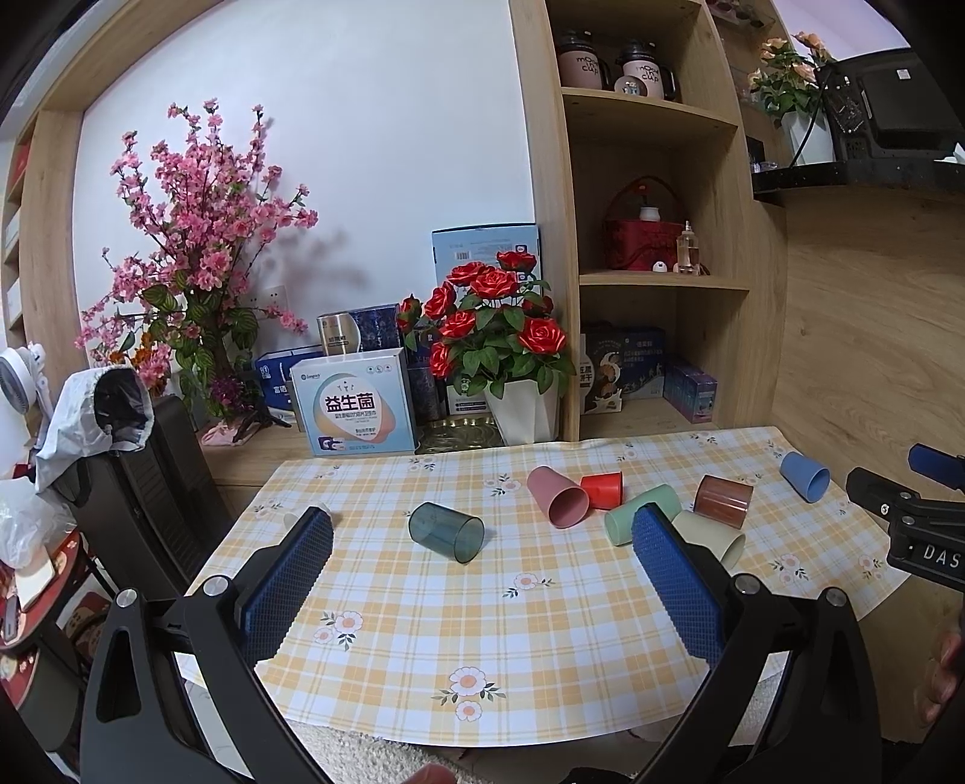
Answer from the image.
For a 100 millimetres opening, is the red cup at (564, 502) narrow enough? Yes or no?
Yes.
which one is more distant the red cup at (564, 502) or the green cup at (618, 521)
The red cup.
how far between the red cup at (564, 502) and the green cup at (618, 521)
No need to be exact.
About 116 millimetres.
